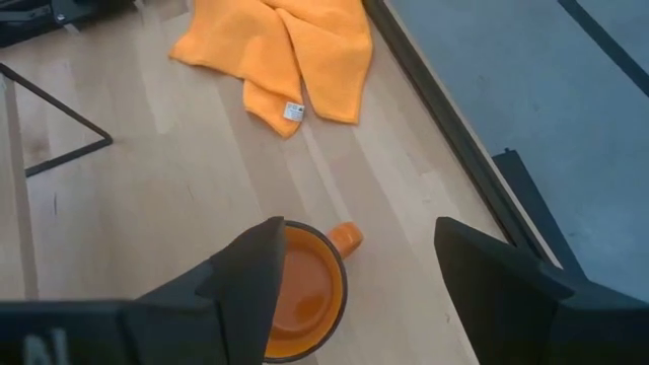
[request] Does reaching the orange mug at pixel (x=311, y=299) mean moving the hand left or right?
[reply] left
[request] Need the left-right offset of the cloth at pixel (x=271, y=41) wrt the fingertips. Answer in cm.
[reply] left: 8.3cm
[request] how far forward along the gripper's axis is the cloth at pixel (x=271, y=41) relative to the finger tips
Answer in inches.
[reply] roughly 15.1in
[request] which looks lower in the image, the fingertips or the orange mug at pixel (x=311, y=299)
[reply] the orange mug at pixel (x=311, y=299)
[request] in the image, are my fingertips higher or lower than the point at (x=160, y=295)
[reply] higher
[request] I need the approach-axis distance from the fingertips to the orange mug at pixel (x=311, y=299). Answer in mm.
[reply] roughly 180mm
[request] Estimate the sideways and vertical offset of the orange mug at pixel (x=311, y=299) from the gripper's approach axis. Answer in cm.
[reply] left: 2.4cm; down: 17.8cm
